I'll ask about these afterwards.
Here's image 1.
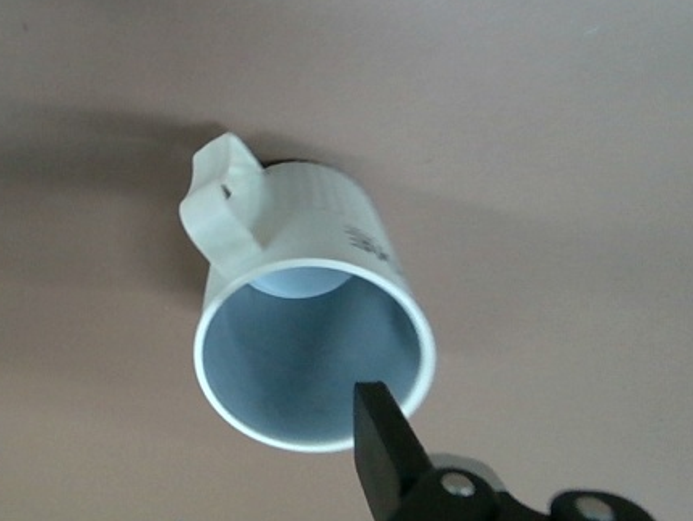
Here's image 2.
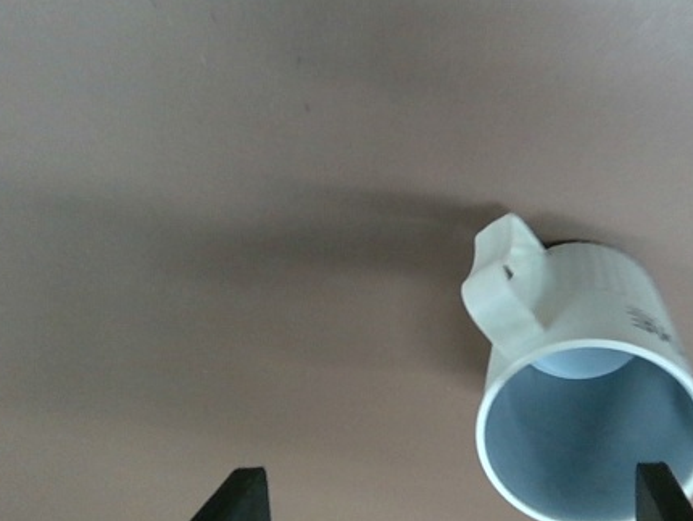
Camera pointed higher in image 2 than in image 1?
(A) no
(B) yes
B
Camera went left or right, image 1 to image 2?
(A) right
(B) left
B
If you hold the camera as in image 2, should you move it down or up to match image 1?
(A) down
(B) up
A
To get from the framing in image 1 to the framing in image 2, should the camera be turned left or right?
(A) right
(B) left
B
